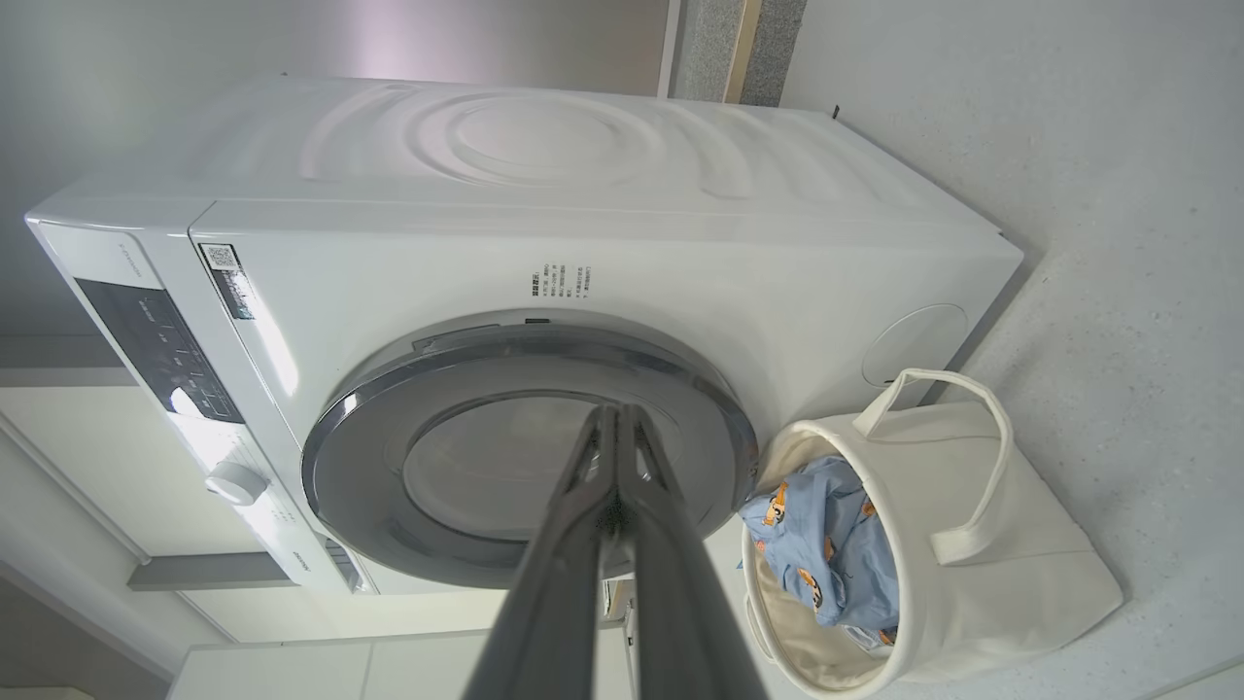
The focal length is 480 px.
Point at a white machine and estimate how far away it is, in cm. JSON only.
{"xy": [391, 268], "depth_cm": 37.0}
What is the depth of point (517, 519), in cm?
66.2
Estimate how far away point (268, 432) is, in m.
0.472
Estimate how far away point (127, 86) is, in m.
0.981
